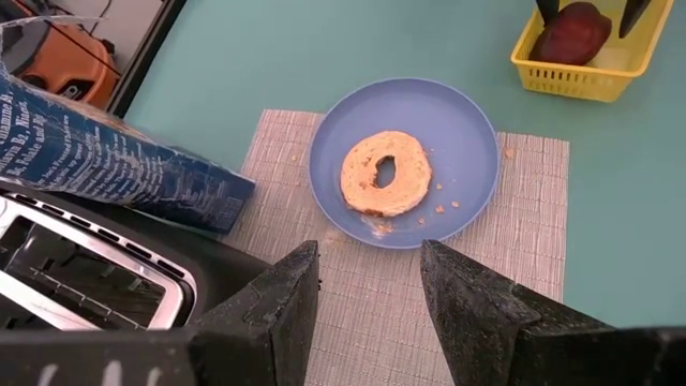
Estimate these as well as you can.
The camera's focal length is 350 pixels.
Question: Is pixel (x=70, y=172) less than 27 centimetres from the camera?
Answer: Yes.

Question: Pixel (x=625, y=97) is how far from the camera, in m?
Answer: About 0.368 metres.

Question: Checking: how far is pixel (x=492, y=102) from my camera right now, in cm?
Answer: About 39.6 centimetres.

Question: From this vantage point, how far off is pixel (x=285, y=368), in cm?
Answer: About 6.5 centimetres.

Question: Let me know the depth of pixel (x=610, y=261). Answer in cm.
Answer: About 31.7 centimetres.

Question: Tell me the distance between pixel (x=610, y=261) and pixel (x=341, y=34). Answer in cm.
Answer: About 40.8 centimetres.

